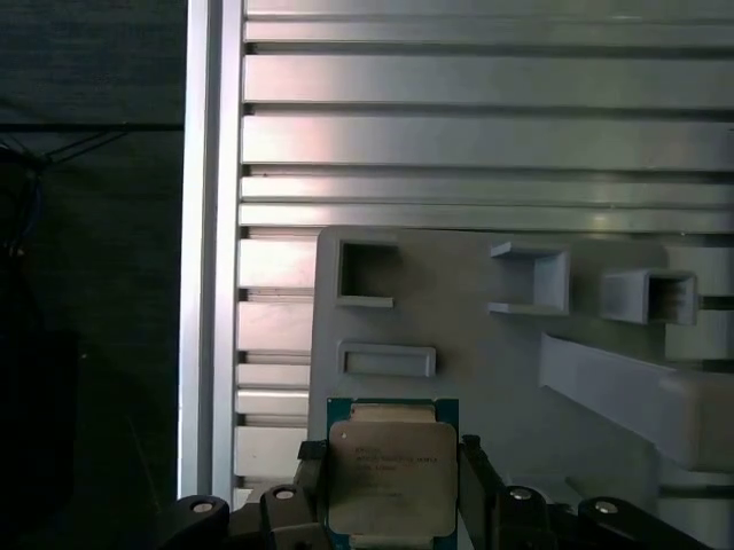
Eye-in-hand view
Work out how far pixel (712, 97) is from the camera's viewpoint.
28.7 cm.
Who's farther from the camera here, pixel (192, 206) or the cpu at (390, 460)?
Pixel (192, 206).
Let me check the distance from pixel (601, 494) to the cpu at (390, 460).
20.0 cm.
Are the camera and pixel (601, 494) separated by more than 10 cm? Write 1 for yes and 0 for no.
1
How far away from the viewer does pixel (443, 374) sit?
28.0 cm.
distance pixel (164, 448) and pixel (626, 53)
122.7 cm.
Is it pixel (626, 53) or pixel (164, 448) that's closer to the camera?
Pixel (626, 53).
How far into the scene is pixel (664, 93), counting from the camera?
28.7 cm.
